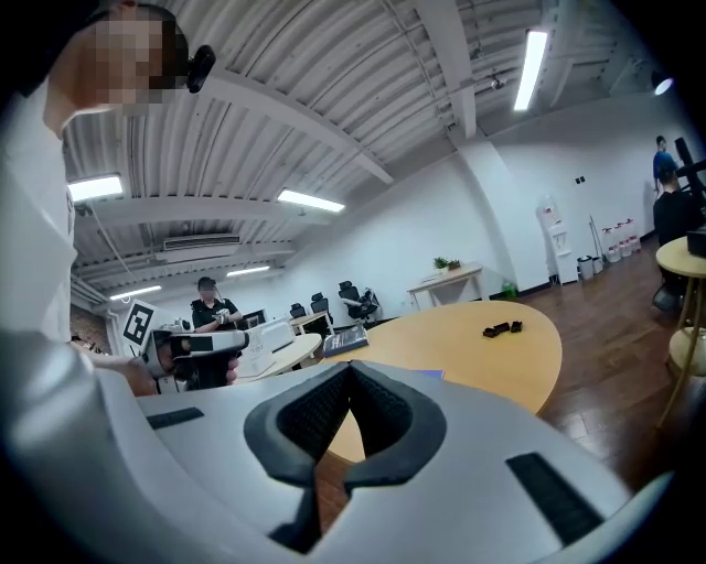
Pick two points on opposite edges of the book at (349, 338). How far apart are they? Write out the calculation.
True size ≈ 26.2 cm
Edges: (323, 348), (366, 333)
Size in pixels = sqrt((366 - 323)^2 + (348 - 333)^2) = 46 px
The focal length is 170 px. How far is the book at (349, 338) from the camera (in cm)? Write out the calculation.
Depth = focal length * true size / size in pixels = 170 * 26.2 / 46 = 96.8 cm
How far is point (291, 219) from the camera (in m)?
3.104
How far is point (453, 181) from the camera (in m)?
2.360
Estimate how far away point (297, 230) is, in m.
4.415
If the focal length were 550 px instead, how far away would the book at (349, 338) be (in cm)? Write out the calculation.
Depth = focal length * true size / size in pixels = 550 * 26.2 / 46 = 313.3 cm
